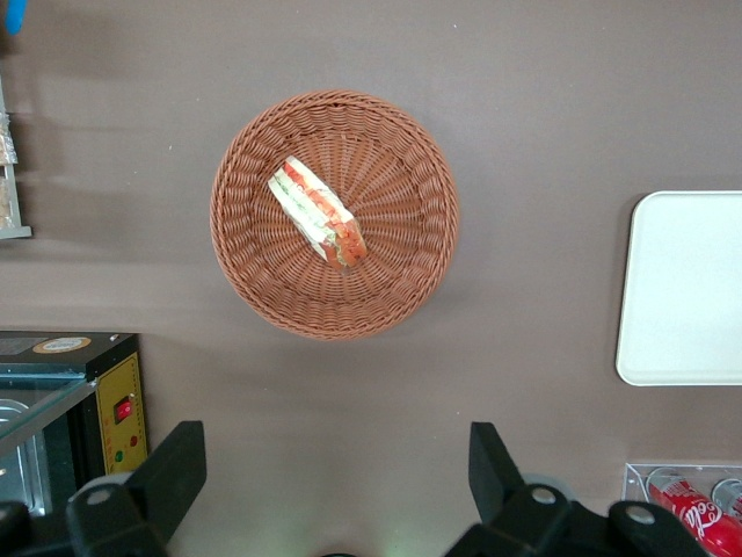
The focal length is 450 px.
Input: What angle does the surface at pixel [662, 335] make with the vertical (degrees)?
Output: 90
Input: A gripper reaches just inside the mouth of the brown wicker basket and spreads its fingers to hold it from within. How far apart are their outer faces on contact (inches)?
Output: 10.8
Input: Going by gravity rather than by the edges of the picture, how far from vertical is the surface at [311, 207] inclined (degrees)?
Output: 42
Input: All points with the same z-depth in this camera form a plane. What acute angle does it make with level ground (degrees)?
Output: 11
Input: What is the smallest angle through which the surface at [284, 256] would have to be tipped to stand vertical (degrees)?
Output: 87
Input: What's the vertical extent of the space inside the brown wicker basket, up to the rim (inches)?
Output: 1.8
